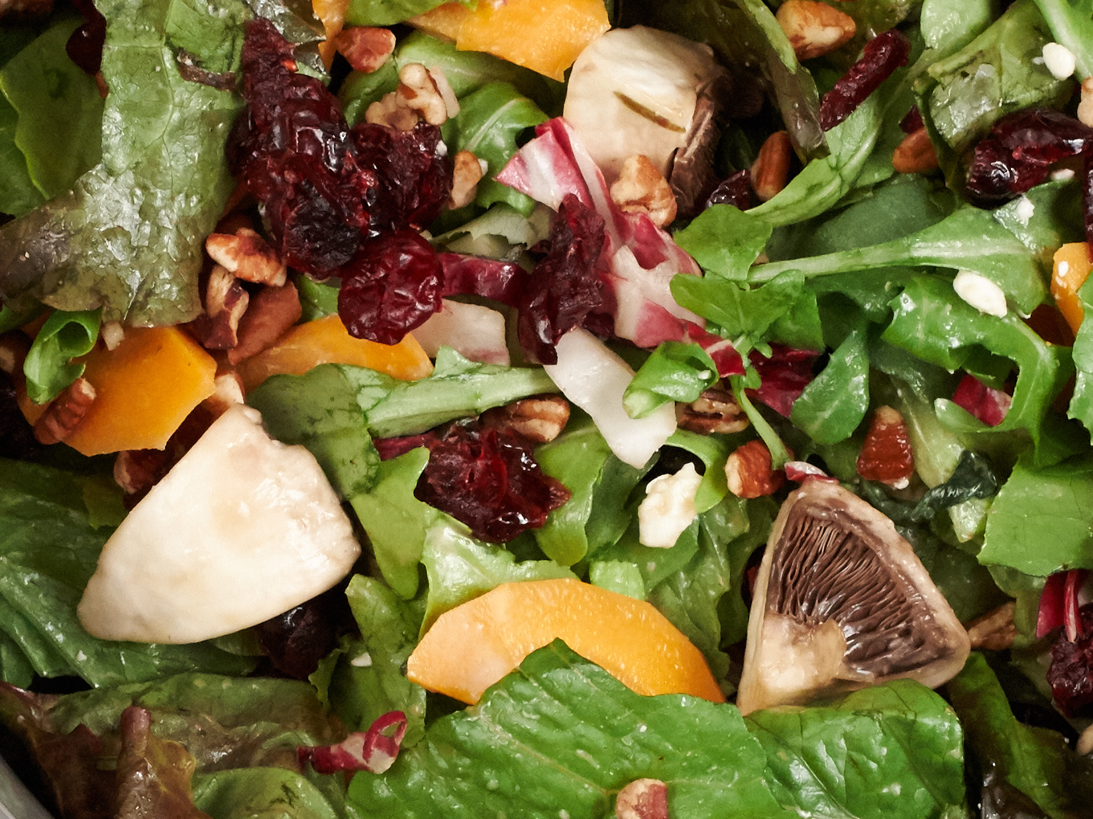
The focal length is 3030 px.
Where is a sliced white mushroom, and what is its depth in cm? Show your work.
Location: (221, 539)
Edge pixels: (83, 622), (326, 478)
Span in the image = √((326 - 83)² + (622 - 478)²) = 282 px
True span ≈ 3.4 cm
Distance from the camera = focal length · true span / span in the image = 3030 · 3.4 / 282 = 36.5 cm
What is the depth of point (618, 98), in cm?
38.0
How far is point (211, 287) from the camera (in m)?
0.379
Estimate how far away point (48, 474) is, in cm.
39.1
